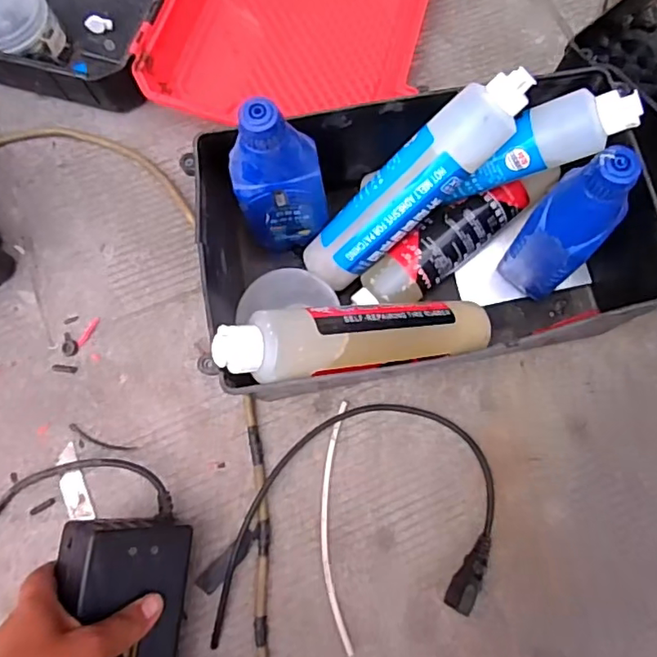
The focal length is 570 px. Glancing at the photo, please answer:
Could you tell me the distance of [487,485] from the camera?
48.2 centimetres

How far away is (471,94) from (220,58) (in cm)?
28.6

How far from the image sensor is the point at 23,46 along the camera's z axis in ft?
1.795

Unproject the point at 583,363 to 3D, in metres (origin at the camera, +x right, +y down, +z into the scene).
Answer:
(0.232, 0.030, 0.503)

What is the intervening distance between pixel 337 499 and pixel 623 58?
45.7cm

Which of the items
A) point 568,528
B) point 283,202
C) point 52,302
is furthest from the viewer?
point 52,302

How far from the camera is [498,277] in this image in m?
0.511

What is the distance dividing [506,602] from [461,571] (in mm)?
46

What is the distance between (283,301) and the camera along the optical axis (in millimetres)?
459

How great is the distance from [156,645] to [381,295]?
0.978 ft

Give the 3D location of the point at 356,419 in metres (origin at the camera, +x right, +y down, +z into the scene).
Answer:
(0.026, 0.076, 0.499)

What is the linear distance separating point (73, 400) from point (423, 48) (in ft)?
1.591

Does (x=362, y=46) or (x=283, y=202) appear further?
(x=362, y=46)

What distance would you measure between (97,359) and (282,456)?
183 mm

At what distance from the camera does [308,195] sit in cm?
42.7

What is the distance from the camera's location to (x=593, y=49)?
1.566ft

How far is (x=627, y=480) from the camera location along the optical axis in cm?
48.1

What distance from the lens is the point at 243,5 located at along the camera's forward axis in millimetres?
573

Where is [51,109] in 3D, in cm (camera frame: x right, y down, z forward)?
(-27.8, -22.3, 57.5)

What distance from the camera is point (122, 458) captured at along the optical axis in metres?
0.498

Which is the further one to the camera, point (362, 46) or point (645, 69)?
point (362, 46)

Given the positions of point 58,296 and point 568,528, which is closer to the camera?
point 568,528

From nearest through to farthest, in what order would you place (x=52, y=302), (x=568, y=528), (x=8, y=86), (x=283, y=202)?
(x=283, y=202) < (x=568, y=528) < (x=52, y=302) < (x=8, y=86)
